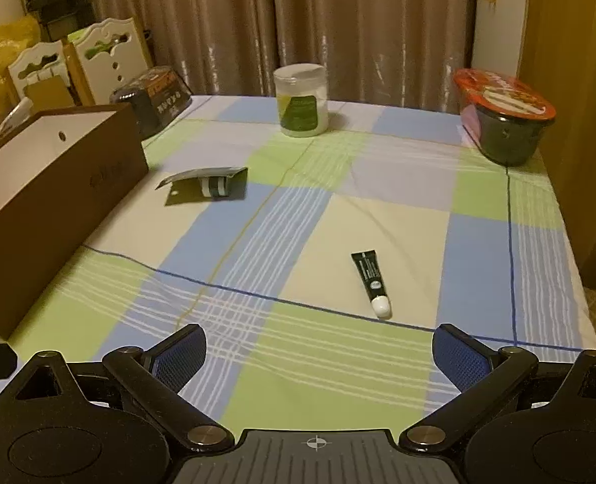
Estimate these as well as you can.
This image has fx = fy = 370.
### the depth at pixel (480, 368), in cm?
It's roughly 9.3 cm from the lens.

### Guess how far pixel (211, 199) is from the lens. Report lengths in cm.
Approximately 48.7 cm.

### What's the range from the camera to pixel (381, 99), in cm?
Estimated at 154.7 cm.

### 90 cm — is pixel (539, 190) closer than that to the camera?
Yes.

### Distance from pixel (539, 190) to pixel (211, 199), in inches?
approx 17.7 in

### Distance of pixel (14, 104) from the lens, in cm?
Somewhere near 115.3 cm.

